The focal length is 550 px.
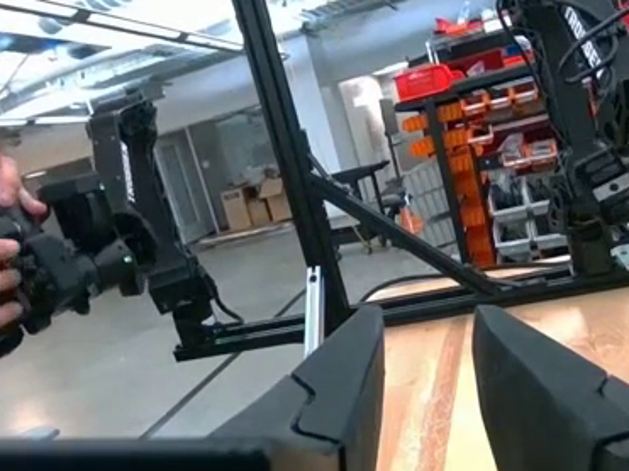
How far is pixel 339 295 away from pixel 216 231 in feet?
15.63

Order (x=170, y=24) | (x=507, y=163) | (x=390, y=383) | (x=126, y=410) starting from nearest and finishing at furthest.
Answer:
1. (x=390, y=383)
2. (x=507, y=163)
3. (x=126, y=410)
4. (x=170, y=24)

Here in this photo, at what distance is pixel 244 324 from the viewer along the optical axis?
0.89 metres

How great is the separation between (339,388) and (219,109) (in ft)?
17.72

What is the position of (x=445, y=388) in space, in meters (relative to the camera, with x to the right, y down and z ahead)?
(0.133, 0.156, 0.544)

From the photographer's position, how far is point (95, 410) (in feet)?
9.52

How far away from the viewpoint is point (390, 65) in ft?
16.15

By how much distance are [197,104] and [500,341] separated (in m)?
5.47

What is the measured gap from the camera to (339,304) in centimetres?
78.0

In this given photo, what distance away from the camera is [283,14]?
494.1 centimetres

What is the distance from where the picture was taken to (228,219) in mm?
5391

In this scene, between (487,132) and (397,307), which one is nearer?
(397,307)

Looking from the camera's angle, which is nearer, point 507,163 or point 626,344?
point 626,344

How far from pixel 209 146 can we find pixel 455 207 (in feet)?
10.78

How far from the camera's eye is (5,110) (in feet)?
16.81

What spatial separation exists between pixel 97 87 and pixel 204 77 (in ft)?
3.11

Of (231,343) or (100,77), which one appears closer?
(231,343)

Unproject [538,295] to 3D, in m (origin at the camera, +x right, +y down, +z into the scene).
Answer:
(0.293, 0.079, 0.686)

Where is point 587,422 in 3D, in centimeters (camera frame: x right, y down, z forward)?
(3.1, 2.1, 5.8)

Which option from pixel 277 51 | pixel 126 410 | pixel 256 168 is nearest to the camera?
pixel 277 51

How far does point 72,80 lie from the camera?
5.14 meters

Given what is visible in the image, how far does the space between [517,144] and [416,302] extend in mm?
1706

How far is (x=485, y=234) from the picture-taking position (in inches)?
98.53
